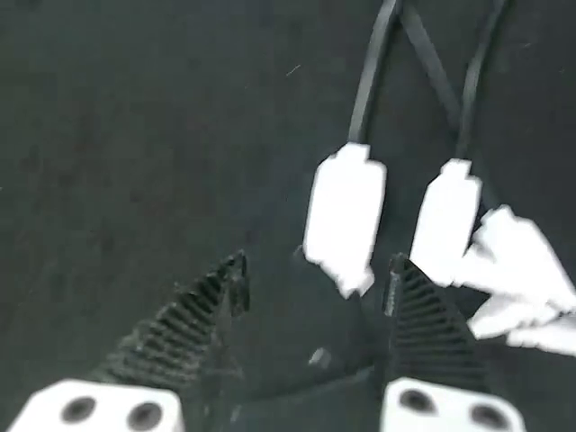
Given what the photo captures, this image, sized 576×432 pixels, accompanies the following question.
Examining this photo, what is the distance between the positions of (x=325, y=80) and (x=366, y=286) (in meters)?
0.11

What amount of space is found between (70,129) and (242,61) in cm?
9.1

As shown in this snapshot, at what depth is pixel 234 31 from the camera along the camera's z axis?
7.61 inches

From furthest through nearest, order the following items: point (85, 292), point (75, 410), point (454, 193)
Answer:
point (85, 292) → point (454, 193) → point (75, 410)

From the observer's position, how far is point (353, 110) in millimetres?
202

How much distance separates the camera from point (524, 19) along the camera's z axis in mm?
190

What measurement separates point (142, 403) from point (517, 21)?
0.22 m

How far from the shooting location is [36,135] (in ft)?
0.67

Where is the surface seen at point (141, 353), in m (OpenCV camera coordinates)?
(-0.030, 0.031, 0.088)

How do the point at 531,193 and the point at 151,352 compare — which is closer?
the point at 151,352

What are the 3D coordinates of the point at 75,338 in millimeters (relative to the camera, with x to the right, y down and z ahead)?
(-116, 72, 228)

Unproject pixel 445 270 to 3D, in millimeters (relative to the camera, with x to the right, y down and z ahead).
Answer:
(76, 28, 193)

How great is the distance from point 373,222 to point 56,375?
0.20 metres

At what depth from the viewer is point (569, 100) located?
197 millimetres

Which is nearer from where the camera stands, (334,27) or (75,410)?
(75,410)

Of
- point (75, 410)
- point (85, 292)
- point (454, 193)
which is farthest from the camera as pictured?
point (85, 292)

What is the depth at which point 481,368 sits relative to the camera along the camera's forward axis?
0.274ft

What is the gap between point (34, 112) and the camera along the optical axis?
202 mm

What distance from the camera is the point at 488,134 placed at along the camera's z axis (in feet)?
0.66

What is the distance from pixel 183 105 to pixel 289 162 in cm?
5.9

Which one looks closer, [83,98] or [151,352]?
[151,352]

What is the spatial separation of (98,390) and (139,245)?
0.15 metres

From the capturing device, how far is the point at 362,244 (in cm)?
19.6
